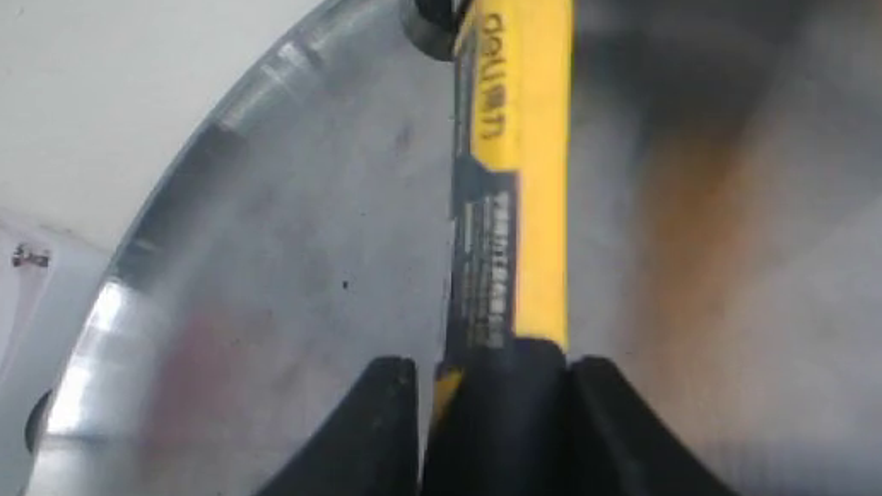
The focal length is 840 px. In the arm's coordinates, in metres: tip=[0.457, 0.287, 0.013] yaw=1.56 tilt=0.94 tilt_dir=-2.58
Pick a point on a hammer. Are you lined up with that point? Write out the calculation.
Hammer: pixel (515, 149)
Where the gripper would land, going straight down: (634, 445)
Gap right in the image ≈ 0.017 m, ignoring height (the point only appears left of the landing spot because of the viewpoint)
Gap up in the image ≈ 0.031 m
Image right, in the arm's axes = (cos(yaw), sin(yaw)) = (cos(1.56), sin(1.56)) = (0.011, 1.000)
Image up, in the arm's axes = (-sin(yaw), cos(yaw)) = (-1.000, 0.011)
Move = gap right * image right + gap up * image up = 0.017 * (0.011, 1.000) + 0.031 * (-1.000, 0.011) = (-0.031, 0.017) m
Target = tip + move = (0.457, 0.287) + (-0.031, 0.017) = (0.426, 0.304) m
Distance to move = sqrt((-0.031)^2 + 0.017^2) = 0.035 m
Lined up (within 0.02 m)? 0.035 >= 0.02, so no
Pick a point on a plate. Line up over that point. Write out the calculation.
Plate: pixel (797, 149)
Where the gripper would land, going straight down: (634, 445)
Gap right in the image ≈ 0.035 m
Gap up in the image ≈ 0.050 m
Image right, in the arm's axes = (cos(yaw), sin(yaw)) = (cos(1.56), sin(1.56)) = (0.011, 1.000)
Image up, in the arm's axes = (-sin(yaw), cos(yaw)) = (-1.000, 0.011)
Move = gap right * image right + gap up * image up = 0.035 * (0.011, 1.000) + 0.050 * (-1.000, 0.011) = (-0.050, 0.036) m
Target = tip + move = (0.457, 0.287) + (-0.050, 0.036) = (0.407, 0.323) m
Distance to move = sqrt((-0.050)^2 + 0.036^2) = 0.062 m
Lined up to begin with (within 0.02 m)? 0.062 >= 0.02, so no
